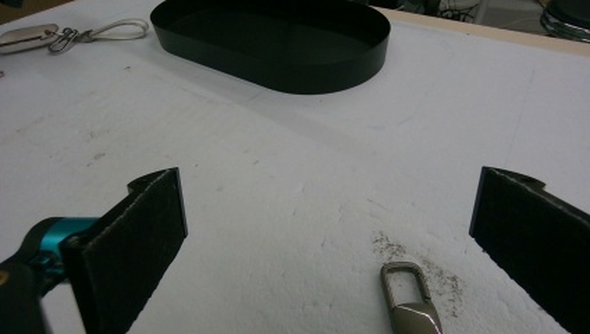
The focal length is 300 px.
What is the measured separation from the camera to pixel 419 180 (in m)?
0.20

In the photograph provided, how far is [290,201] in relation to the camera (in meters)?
0.19

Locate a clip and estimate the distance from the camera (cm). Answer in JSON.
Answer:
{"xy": [409, 295], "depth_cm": 14.9}

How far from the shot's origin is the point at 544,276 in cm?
6.7

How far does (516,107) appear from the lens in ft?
0.79

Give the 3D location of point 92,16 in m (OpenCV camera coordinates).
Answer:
(-0.314, -0.234, 0.466)

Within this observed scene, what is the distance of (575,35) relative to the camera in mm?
761

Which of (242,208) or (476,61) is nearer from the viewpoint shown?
(242,208)

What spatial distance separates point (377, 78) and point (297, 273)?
20.3cm

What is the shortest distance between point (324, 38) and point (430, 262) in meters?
0.28

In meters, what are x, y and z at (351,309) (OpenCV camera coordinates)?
(0.028, 0.070, 0.146)

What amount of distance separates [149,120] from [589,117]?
1.156 feet

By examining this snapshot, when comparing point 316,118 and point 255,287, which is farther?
point 316,118

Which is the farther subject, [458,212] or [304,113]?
[304,113]

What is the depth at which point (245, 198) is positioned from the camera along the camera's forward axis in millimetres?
198

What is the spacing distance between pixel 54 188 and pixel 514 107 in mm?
356

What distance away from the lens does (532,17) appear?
175.7 cm

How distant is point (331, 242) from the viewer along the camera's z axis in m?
0.17
